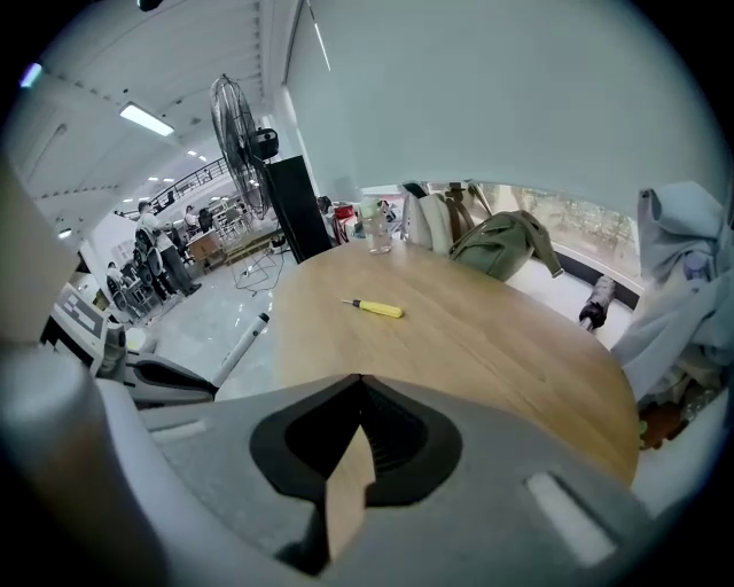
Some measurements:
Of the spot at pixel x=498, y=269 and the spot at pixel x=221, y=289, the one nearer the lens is the spot at pixel x=498, y=269.
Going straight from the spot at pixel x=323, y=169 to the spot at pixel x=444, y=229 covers 199.1 centimetres.
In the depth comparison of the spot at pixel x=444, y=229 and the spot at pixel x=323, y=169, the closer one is the spot at pixel x=444, y=229.
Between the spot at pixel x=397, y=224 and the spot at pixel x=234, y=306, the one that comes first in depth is the spot at pixel x=397, y=224.
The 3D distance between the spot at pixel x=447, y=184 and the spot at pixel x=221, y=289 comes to 274.6 centimetres.
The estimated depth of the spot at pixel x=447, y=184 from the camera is 61.7 centimetres.
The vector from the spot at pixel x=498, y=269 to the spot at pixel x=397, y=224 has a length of 63.3 centimetres.
